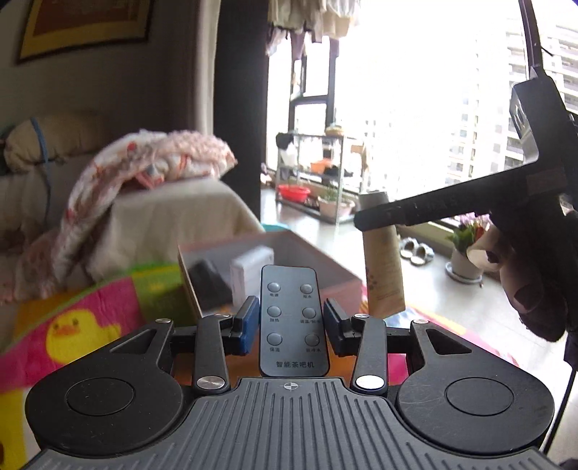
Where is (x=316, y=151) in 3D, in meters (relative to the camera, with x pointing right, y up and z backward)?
(0.290, 0.918, -2.738)

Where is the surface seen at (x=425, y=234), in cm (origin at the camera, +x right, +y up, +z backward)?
(105.5, 3.6, -191.8)

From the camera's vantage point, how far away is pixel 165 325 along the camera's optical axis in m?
0.086

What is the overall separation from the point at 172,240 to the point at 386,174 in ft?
7.456

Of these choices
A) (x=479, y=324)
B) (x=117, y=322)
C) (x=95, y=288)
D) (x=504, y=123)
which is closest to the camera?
(x=117, y=322)

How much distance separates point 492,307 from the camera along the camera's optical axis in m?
1.192

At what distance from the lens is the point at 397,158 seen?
224.4 cm

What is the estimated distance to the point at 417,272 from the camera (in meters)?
1.572

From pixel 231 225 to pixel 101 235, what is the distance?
0.256m

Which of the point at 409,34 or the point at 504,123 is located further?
the point at 409,34

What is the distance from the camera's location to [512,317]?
1087 millimetres

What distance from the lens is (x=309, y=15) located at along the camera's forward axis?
1358 millimetres

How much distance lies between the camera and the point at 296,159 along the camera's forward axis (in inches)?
108.20

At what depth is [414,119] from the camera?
200.4 centimetres

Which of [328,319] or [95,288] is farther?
[95,288]

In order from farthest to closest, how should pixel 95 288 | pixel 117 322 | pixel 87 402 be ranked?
pixel 95 288
pixel 117 322
pixel 87 402

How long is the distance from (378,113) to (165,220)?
2.373m

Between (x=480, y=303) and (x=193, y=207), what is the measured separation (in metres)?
1.541

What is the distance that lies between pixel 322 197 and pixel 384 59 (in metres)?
1.470

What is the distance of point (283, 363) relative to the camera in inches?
4.27

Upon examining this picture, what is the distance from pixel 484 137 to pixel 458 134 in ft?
0.758

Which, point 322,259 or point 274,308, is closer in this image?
point 274,308

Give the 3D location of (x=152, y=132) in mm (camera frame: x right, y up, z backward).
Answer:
(-583, 454, -986)
